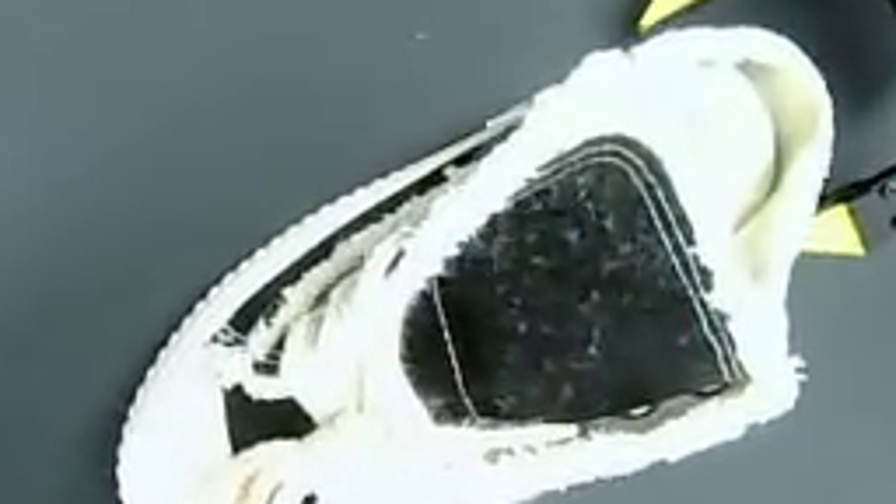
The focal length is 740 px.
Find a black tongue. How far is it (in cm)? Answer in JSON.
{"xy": [572, 316], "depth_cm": 15.2}
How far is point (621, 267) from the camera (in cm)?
14.4
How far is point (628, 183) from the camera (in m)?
0.140
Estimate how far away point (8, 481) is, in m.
0.237
